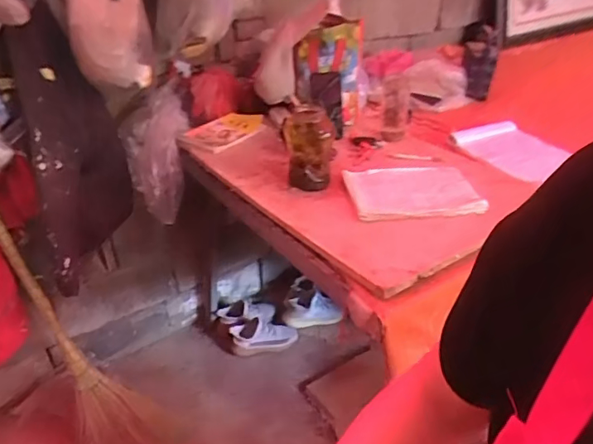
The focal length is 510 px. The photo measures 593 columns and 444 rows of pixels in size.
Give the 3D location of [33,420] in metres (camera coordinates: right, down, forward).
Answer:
(-0.775, 0.585, 1.509)

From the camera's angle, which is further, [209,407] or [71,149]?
[209,407]

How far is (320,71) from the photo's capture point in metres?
1.465

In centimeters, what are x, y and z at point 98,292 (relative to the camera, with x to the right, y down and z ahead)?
(-64.2, 22.9, 165.7)

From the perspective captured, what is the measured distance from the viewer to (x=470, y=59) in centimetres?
177.1

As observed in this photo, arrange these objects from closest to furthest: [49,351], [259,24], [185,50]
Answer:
[185,50] → [49,351] → [259,24]

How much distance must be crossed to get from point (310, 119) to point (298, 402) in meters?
0.948

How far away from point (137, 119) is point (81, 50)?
305mm

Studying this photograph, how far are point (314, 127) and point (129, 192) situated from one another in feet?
1.907

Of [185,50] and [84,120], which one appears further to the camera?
[185,50]

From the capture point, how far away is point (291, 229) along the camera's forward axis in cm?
100.8

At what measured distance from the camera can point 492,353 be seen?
0.375 meters

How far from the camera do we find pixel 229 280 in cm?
197.0

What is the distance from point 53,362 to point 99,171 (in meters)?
0.685

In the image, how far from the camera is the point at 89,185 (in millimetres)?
1248

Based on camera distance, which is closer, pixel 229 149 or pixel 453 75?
pixel 229 149

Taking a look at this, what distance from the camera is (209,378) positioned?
1664mm

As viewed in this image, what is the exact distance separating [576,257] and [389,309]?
464 mm

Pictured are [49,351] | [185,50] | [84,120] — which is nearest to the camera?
[84,120]

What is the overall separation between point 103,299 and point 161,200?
57.7 cm

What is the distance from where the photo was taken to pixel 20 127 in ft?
3.727

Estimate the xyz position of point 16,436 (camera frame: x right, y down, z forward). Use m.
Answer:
(-0.812, 0.624, 1.486)
